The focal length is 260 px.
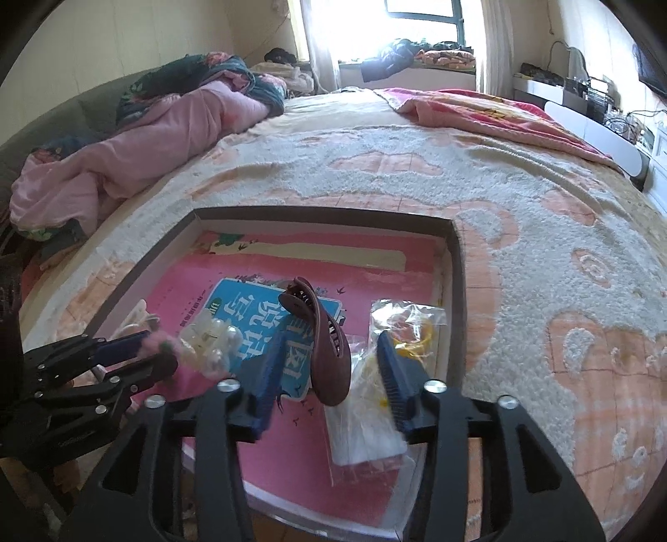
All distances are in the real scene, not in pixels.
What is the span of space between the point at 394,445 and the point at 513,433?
2.86 inches

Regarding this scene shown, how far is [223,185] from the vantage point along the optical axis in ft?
1.398

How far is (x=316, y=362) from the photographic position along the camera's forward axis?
0.108 m

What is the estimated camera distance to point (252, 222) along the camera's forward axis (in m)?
0.275

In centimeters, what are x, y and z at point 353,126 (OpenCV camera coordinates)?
(5.8, -37.4, 57.2)

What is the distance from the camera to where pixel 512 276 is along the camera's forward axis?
0.190 meters

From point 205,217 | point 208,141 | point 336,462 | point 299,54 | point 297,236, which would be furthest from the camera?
point 299,54

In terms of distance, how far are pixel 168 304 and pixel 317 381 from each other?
0.652 feet

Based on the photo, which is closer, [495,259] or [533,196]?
[495,259]

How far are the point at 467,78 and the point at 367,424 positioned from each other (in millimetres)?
2872

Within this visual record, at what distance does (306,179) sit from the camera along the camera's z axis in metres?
0.375

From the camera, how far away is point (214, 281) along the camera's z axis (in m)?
0.236

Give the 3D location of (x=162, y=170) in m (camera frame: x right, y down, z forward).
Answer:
(-0.479, -0.294, 0.571)

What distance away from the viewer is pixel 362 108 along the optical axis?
77.9 cm

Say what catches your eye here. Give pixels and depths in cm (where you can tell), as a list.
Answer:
- box (456, 267): 16.6 cm
- clear plastic bag (399, 333)

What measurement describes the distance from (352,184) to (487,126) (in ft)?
1.457

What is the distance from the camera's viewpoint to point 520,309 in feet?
0.540
